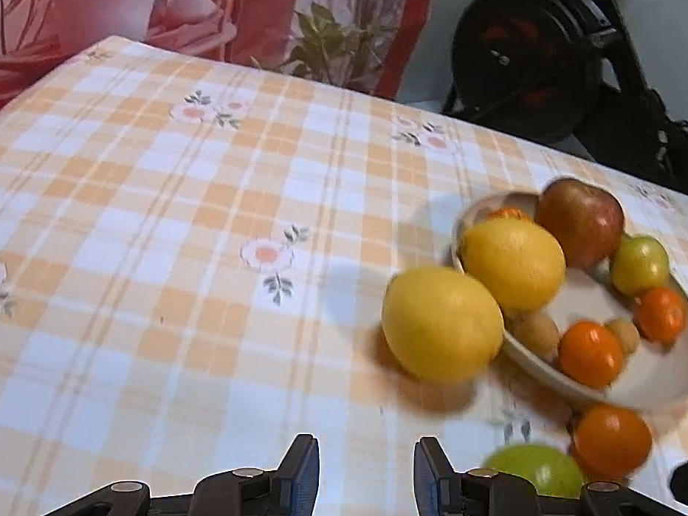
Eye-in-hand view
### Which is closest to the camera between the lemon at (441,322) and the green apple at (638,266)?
the lemon

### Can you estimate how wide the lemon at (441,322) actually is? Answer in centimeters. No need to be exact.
6 cm

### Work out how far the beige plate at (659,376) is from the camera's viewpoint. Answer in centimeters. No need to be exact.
33 cm

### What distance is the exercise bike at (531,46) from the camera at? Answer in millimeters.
1281 mm

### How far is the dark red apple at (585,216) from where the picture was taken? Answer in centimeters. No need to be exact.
34 cm

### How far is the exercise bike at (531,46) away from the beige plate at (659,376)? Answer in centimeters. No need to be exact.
124 cm

